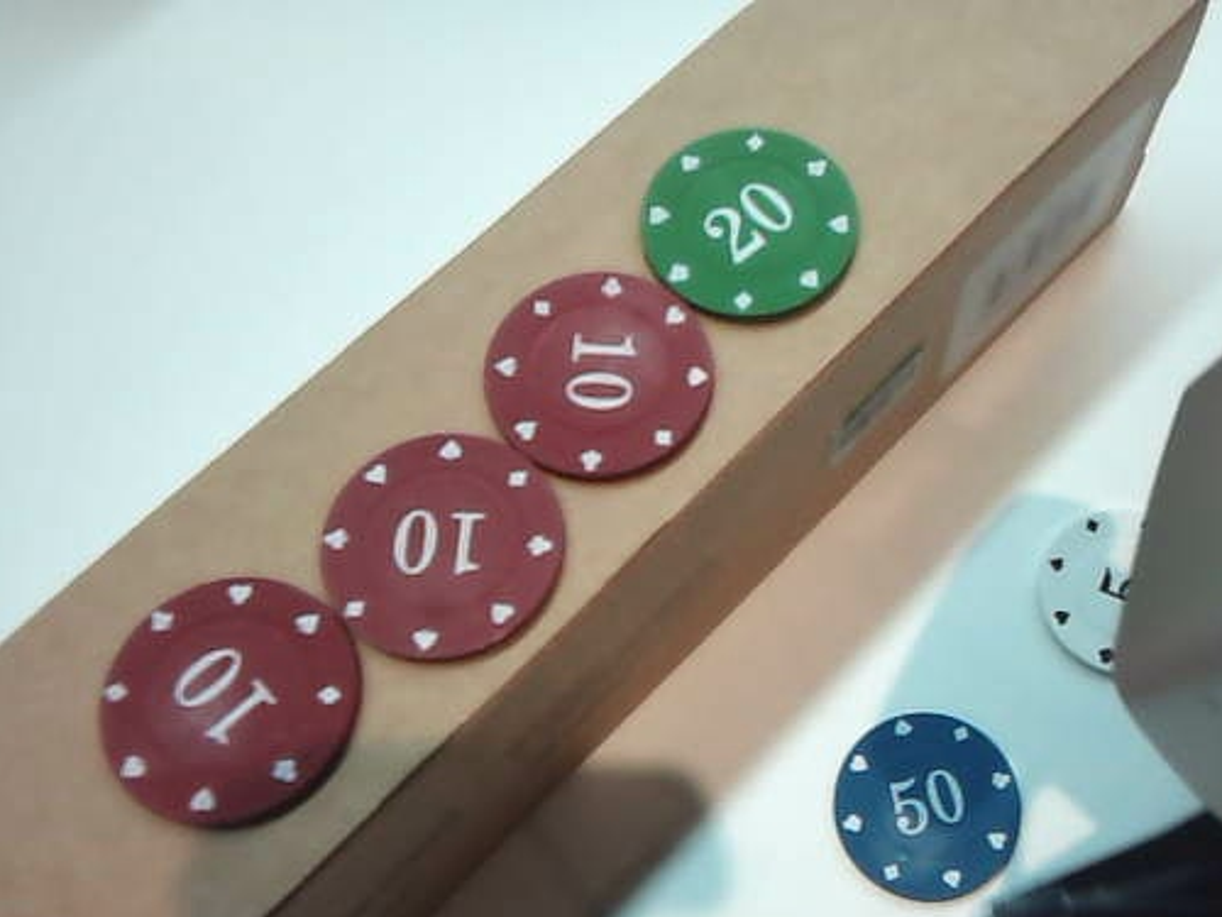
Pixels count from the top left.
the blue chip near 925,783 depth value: 23.1 centimetres
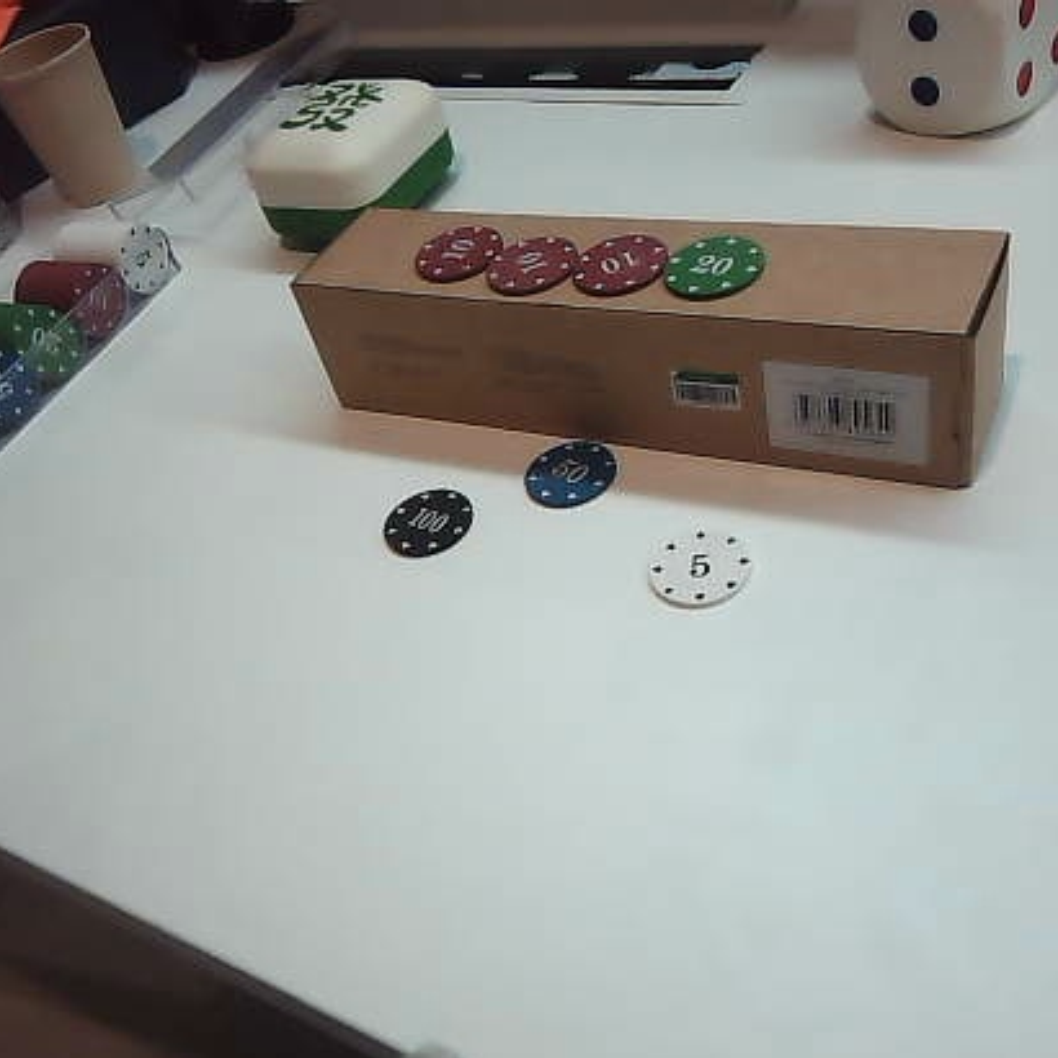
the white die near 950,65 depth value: 57.0 centimetres
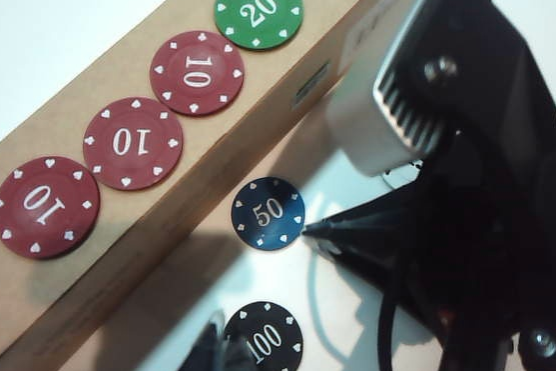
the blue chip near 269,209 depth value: 23.6 centimetres
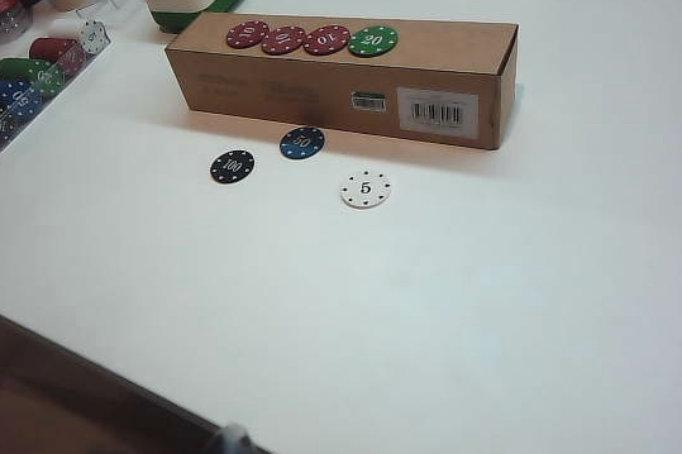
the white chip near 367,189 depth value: 43.5 centimetres
